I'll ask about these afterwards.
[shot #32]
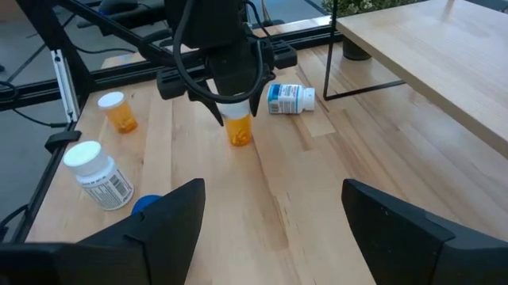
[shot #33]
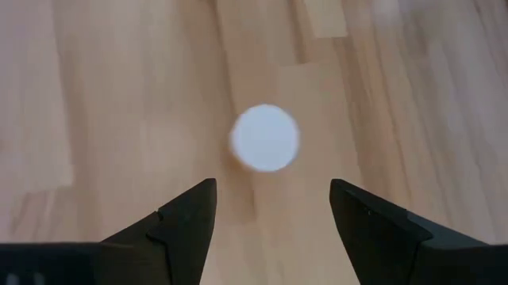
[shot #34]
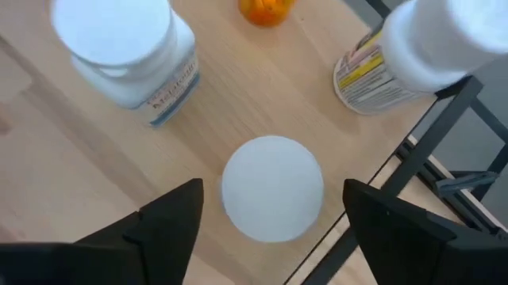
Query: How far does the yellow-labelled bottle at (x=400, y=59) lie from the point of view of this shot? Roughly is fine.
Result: 13 centimeters
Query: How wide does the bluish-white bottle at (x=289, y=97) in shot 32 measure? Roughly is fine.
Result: 5 centimeters
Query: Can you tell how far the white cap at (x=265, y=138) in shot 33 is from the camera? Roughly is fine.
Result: 17 centimeters
